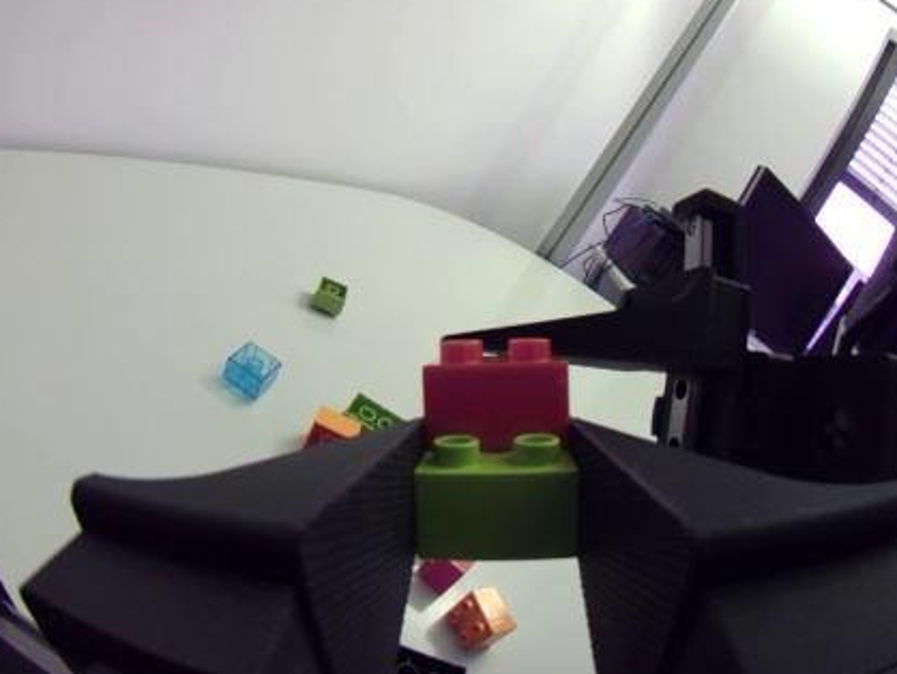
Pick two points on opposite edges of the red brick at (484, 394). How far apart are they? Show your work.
Actual size ≈ 3.2 cm
Edge pixels: (423, 394), (567, 394)
Size in the image = 567 - 423 = 144 px
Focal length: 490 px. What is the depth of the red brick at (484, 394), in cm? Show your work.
Distance = focal length × actual size / size in the image = 490 × 3.2 / 144 = 10.9 cm
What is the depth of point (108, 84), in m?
0.40
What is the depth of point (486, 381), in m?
0.11
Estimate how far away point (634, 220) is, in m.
1.56
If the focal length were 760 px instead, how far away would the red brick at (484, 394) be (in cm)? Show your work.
Distance = focal length × actual size / size in the image = 760 × 3.2 / 144 = 16.9 cm
